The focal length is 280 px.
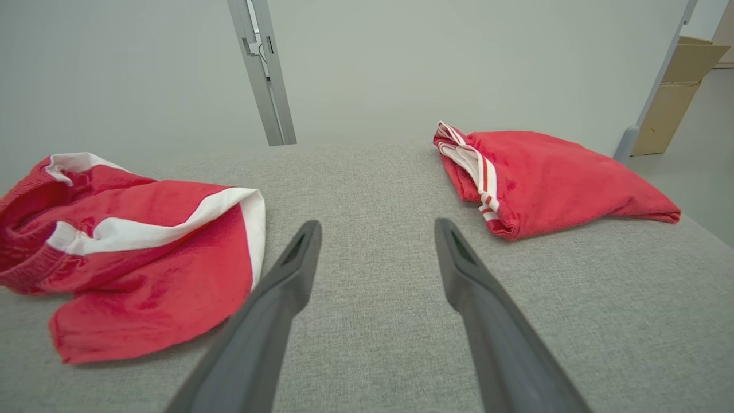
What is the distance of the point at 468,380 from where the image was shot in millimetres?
161

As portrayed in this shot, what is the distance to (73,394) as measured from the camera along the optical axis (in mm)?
162

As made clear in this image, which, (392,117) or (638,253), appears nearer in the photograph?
(638,253)

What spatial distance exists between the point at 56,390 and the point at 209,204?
0.15 m

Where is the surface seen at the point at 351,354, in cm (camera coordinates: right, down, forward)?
(-0.9, 9.2, 17.4)

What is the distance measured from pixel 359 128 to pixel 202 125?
40.3cm

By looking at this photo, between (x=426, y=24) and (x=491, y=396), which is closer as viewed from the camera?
(x=491, y=396)

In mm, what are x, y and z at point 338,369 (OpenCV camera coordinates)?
(-17, 99, 168)

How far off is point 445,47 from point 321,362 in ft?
2.28

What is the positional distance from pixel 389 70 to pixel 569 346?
0.65 m

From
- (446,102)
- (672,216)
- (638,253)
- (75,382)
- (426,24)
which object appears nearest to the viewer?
(75,382)

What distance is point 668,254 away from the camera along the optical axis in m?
0.23

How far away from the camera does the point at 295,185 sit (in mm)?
326

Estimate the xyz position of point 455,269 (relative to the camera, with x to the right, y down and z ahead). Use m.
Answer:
(0.026, 0.019, 0.083)

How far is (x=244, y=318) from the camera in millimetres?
69

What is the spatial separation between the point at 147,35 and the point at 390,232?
2.388 ft

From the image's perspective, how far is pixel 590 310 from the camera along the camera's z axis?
0.622 ft

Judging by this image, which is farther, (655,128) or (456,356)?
(655,128)

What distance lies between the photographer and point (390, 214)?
0.894 feet

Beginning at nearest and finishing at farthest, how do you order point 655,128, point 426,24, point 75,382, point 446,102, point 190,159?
point 75,382
point 190,159
point 426,24
point 446,102
point 655,128

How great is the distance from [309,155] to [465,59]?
493 millimetres

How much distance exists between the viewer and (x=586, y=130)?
0.79 meters

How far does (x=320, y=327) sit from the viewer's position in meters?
0.19
